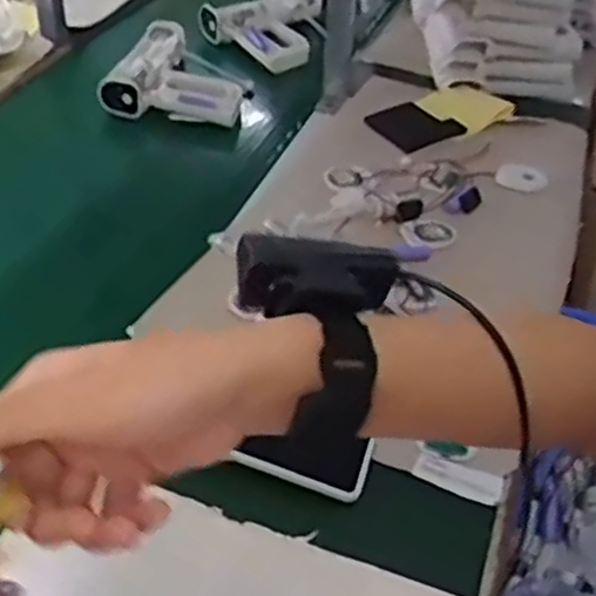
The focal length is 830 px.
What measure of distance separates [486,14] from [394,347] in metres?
0.804

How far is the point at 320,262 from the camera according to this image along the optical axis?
14.34 inches

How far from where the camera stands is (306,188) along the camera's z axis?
109.5 cm

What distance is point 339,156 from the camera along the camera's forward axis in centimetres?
107.7

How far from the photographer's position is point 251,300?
38.3 centimetres

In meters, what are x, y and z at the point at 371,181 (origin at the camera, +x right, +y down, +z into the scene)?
(0.084, -0.134, 0.953)

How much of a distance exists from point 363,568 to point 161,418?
325mm

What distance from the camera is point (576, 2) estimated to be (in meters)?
1.140

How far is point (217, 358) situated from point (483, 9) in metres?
0.860

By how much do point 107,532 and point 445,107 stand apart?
0.862 metres

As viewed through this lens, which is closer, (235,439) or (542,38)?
(235,439)

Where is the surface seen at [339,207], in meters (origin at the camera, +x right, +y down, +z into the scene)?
(0.046, -0.100, 0.909)

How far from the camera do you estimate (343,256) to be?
37.2cm

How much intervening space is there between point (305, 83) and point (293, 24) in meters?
0.169

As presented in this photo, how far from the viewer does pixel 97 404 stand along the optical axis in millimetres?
308

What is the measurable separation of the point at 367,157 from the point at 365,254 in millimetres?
716

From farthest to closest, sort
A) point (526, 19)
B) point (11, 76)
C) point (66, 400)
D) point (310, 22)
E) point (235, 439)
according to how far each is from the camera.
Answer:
1. point (310, 22)
2. point (11, 76)
3. point (526, 19)
4. point (235, 439)
5. point (66, 400)

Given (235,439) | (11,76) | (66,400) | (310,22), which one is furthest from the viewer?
(310,22)

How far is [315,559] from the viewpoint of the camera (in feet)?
1.952

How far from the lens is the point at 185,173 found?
1215mm

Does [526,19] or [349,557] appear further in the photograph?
[526,19]

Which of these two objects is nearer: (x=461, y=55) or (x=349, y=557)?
(x=349, y=557)

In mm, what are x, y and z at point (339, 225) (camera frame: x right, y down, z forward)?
(45, -77, 889)
